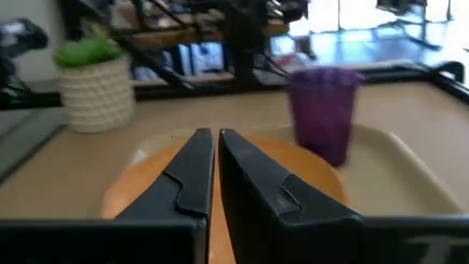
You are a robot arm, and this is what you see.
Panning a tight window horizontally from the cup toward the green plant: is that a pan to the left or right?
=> left
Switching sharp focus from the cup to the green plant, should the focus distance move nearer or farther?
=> farther
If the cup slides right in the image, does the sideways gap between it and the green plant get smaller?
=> no
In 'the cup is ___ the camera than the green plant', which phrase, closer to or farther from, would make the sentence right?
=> closer to
